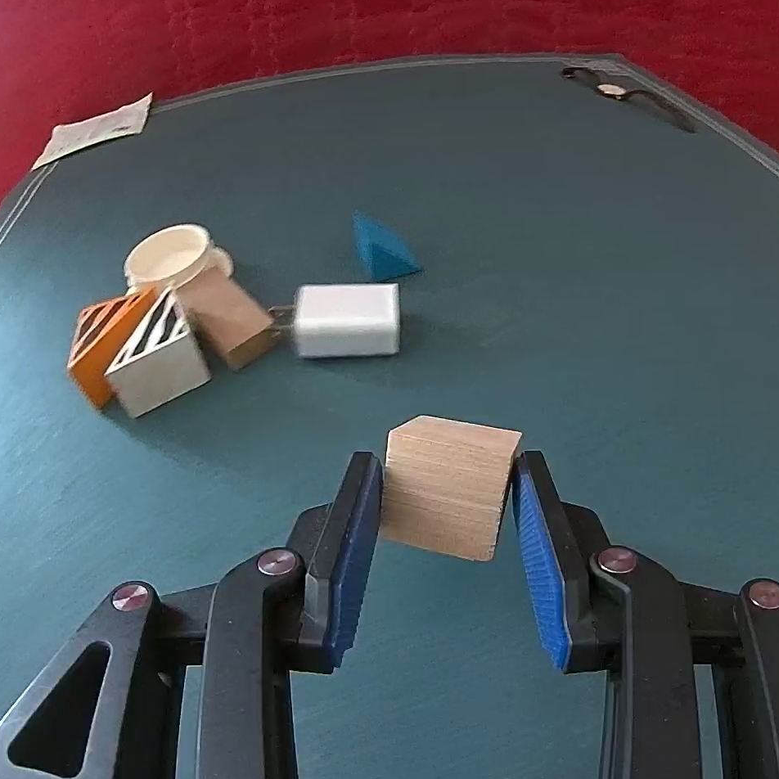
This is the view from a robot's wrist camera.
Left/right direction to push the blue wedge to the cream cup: left.
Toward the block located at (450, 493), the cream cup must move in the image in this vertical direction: down.
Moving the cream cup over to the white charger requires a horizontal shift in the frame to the right.
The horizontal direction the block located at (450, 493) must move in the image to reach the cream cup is left.
